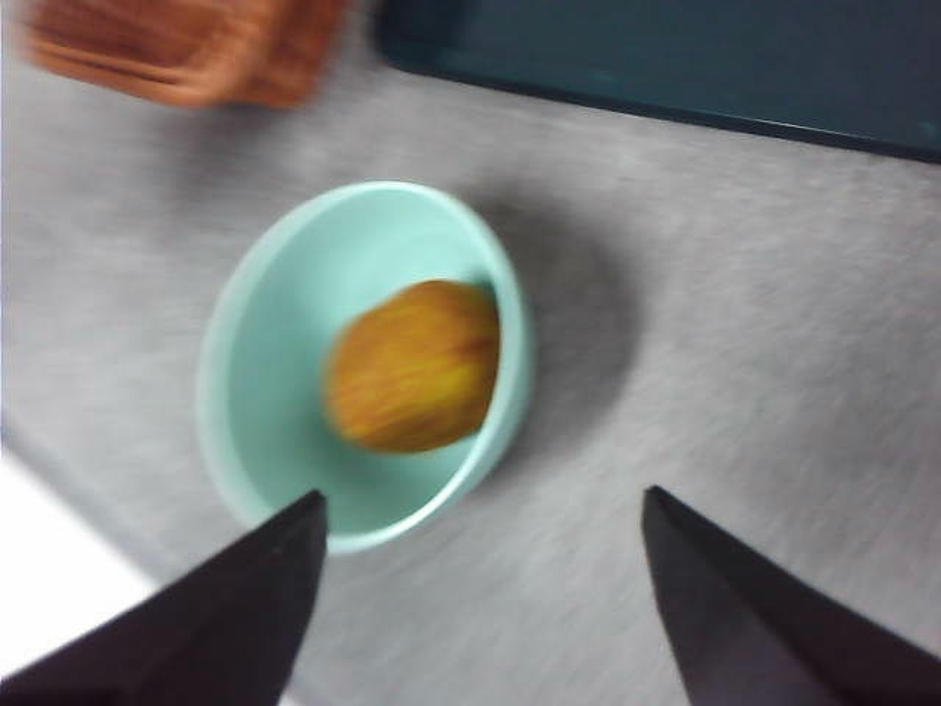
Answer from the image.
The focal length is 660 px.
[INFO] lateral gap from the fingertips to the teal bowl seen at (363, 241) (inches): 1.8 left
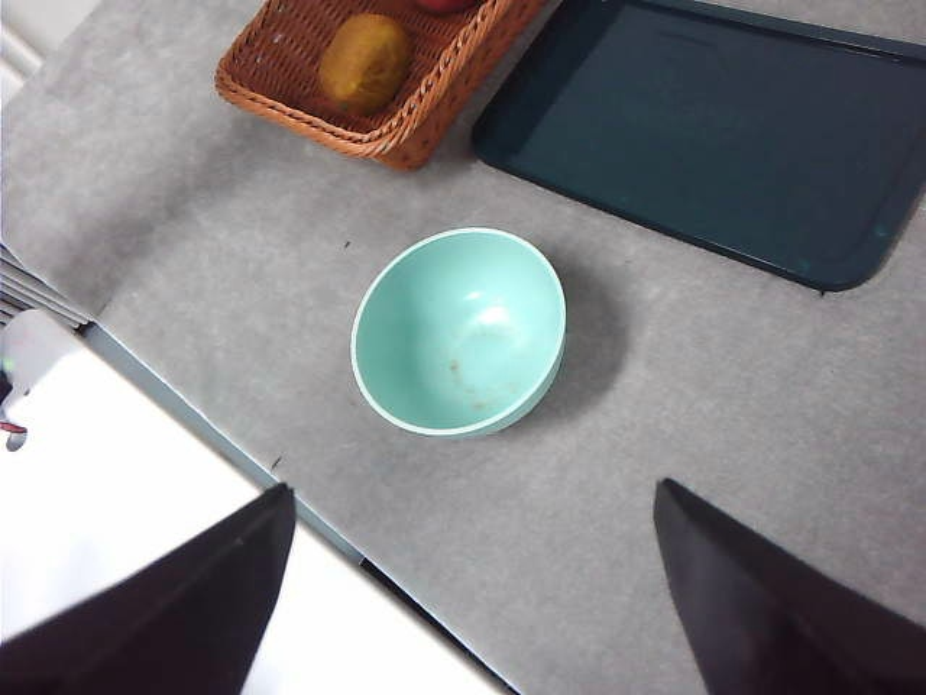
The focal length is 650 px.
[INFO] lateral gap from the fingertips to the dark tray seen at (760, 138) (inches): 6.6 right
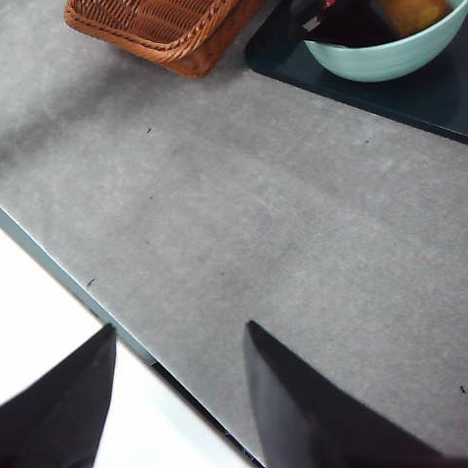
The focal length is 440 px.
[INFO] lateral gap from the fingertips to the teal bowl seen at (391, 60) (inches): 5.5 right
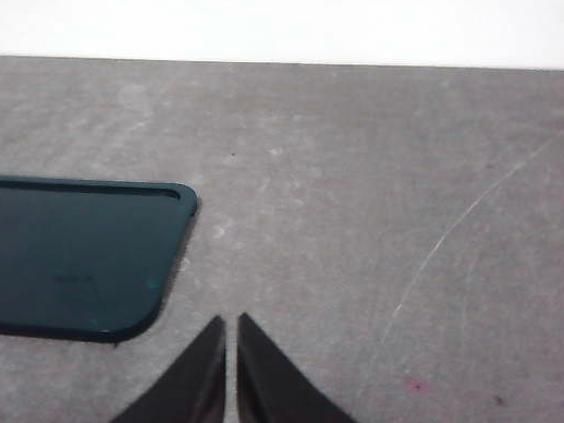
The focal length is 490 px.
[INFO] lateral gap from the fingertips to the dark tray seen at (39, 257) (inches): 5.0 left
